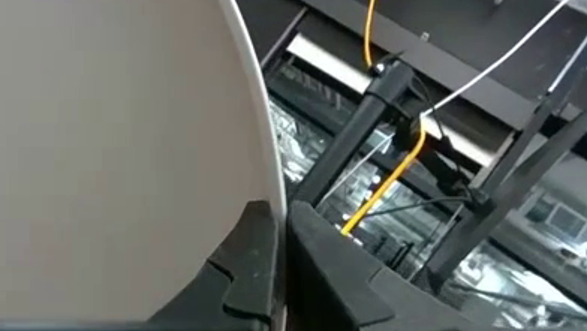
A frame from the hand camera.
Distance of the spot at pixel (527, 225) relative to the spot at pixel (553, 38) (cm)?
roughly 117.7 cm

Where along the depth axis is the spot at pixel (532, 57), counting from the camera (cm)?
roughly 318.6 cm

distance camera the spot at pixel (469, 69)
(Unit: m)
roughly 3.197 m

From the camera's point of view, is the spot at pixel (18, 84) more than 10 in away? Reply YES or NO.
NO

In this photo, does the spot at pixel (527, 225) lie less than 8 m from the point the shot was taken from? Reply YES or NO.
YES

